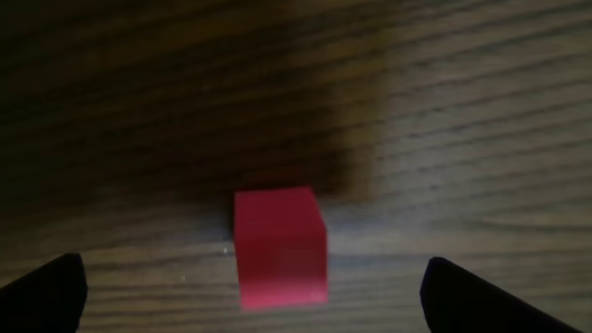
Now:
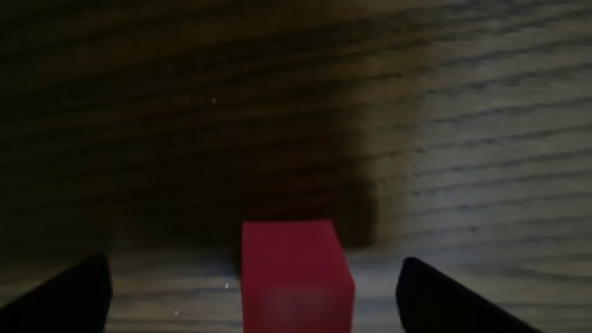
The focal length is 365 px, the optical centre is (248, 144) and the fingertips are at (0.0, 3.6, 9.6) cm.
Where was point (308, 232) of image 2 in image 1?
[291, 199]
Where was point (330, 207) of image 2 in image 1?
[309, 175]
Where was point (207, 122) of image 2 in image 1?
[201, 107]
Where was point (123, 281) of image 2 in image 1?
[134, 250]
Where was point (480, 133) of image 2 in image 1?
[430, 104]
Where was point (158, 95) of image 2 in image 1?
[158, 87]
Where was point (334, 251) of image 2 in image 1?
[313, 213]
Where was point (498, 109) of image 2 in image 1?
[441, 82]
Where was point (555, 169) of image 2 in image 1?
[497, 131]
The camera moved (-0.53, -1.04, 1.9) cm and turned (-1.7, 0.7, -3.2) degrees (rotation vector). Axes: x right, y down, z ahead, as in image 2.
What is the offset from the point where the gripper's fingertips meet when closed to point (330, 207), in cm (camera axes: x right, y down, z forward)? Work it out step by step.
Same point in image 1: (309, 175)
Lens distortion: small
With the camera's turn undone = (309, 175) rotated by (1.7, -0.7, 3.2) degrees = (303, 167)
Disparity in y = 167 - 207 = -40 px
Pixels from centre = 167 - 144 = 23 px
Depth = (focal length * move down - pixels from centre * move ahead) / disparity = (365 * (-1.04) - 23 * 1.9) / (-40) = (-379.6 - 43.7) / (-40) = -423.3 / (-40) = 10.6 cm
Right of the camera = (x - centre x) * depth / focal length = (330 - 248) * 10.6 / 365 = 2.4 cm
Down from the camera = (y - centre y) * depth / focal length = (207 - 144) * 10.6 / 365 = 1.8 cm
Offset = (right, down, depth) - fingertips = (2.4, 1.8, 10.6) - (0.0, 3.6, 9.6) = (2.4, -1.8, 1.0) cm
Between the fingers? no
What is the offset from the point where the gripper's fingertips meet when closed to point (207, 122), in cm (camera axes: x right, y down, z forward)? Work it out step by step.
Same point in image 1: (201, 107)
Lens distortion: small
With the camera's turn undone = (201, 107) rotated by (1.7, -0.7, 3.2) degrees = (199, 93)
Disparity in y = 93 - 122 = -29 px
Pixels from centre = 93 - 144 = -51 px
Depth = (focal length * move down - pixels from centre * move ahead) / disparity = (365 * (-1.04) - (-51) * 1.9) / (-29) = (-379.6 - (-96.9)) / (-29) = -282.7 / (-29) = 9.7 cm
Right of the camera = (x - centre x) * depth / focal length = (207 - 248) * 9.7 / 365 = -1.1 cm
Down from the camera = (y - centre y) * depth / focal length = (122 - 144) * 9.7 / 365 = -0.6 cm
Offset = (right, down, depth) - fingertips = (-1.1, -0.6, 9.7) - (0.0, 3.6, 9.6) = (-1.1, -4.2, 0.1) cm
Between the fingers? no
